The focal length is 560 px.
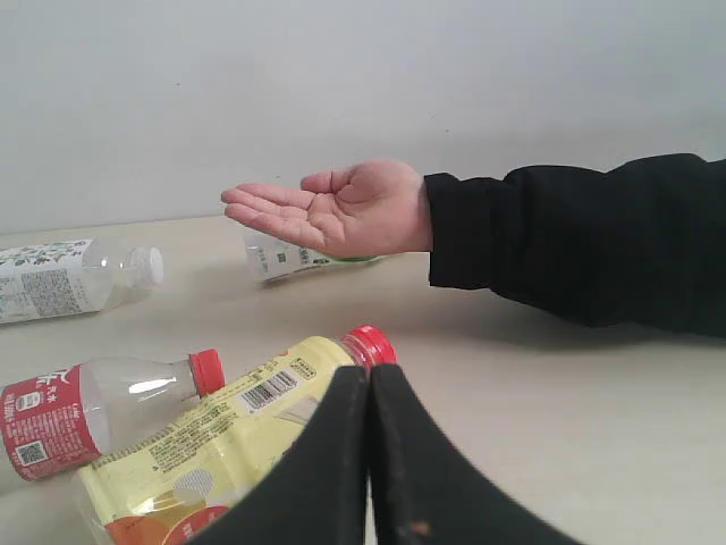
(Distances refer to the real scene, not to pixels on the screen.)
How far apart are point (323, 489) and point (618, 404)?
0.354 metres

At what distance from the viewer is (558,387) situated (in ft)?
1.284

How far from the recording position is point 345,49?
2.024ft

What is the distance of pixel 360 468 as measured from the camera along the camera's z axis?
0.283 ft

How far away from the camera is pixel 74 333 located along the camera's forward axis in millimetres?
514

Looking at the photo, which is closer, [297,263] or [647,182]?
[647,182]

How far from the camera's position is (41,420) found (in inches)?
12.67

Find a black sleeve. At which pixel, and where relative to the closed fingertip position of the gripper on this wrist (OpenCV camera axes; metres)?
[579,239], offset (0.133, -0.041, 0.227)

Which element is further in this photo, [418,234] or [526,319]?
[526,319]

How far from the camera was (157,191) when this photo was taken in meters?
0.716

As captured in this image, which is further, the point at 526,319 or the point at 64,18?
the point at 64,18

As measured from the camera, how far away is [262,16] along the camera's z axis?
60.3 cm

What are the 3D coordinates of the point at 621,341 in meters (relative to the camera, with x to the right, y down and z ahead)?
(0.197, 0.068, 0.428)

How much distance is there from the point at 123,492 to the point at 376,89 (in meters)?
0.513

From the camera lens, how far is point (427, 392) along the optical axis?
1.311 ft

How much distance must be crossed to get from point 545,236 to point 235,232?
1.368ft

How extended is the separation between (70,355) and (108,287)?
7.8 cm

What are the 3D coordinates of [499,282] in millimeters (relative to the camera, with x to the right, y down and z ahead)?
(93, 21, 377)
